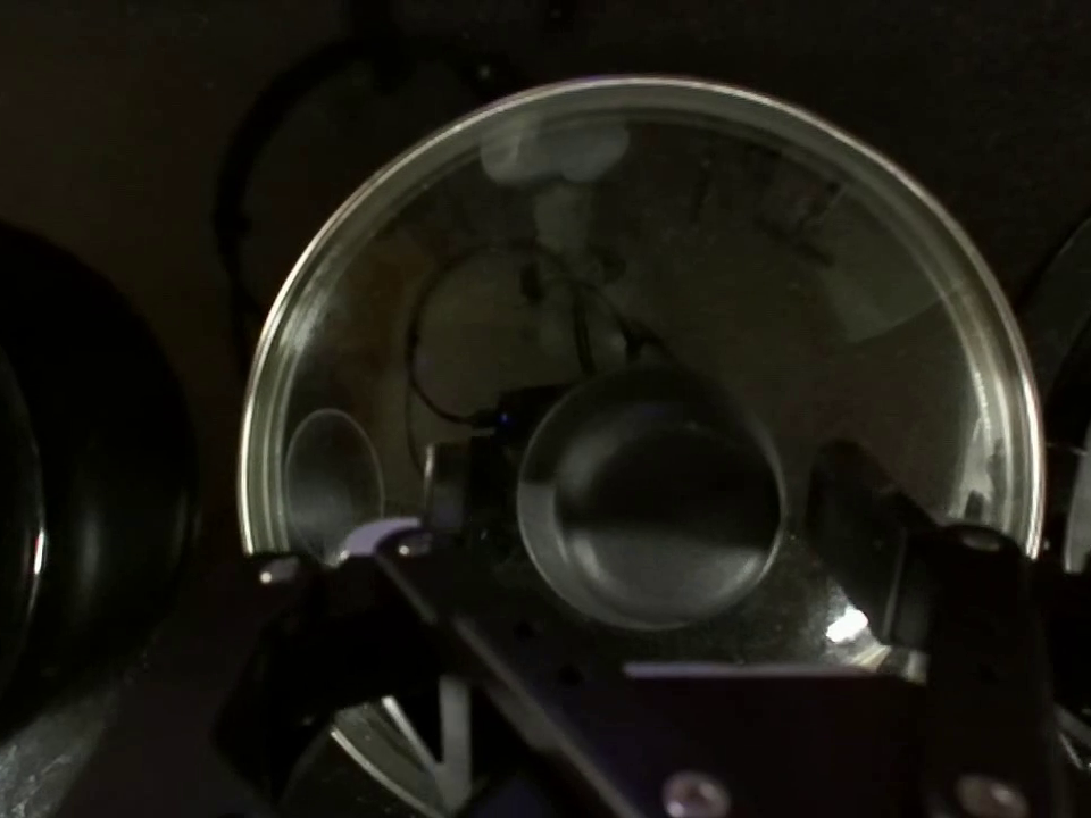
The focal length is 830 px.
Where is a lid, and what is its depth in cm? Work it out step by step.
Location: (639, 219)
Edges: (298, 265), (1042, 473)
Size in the image = √((1042 − 298)² + (473 − 265)²) = 773 px
Physical size ≈ 18.1 cm
Depth = focal length × physical size ÷ size in the image = 830 × 18.1 ÷ 773 = 19.4 cm
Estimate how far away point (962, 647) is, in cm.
9.4
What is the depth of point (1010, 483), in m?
0.199
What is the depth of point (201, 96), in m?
0.207
